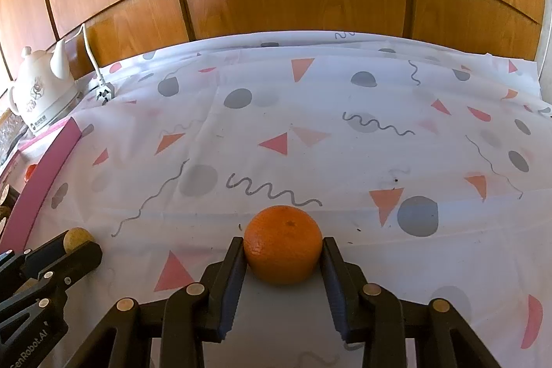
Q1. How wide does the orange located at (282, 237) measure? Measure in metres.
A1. Probably around 0.036 m.

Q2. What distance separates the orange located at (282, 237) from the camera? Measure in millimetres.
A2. Looks like 101 mm.

